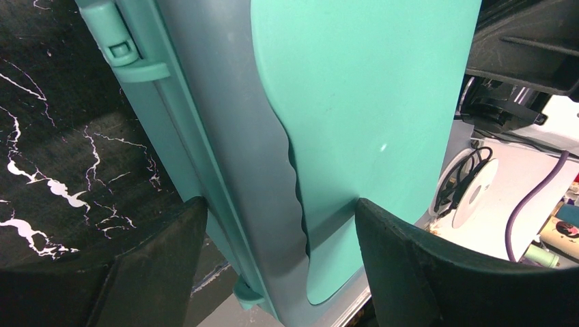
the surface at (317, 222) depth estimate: 13.3 cm
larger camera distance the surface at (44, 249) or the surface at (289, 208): The surface at (44, 249)
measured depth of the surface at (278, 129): 9.7 cm
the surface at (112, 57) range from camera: 8.5 cm
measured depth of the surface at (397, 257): 9.2 cm
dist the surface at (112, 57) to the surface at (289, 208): 7.8 cm
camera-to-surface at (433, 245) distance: 8.2 cm
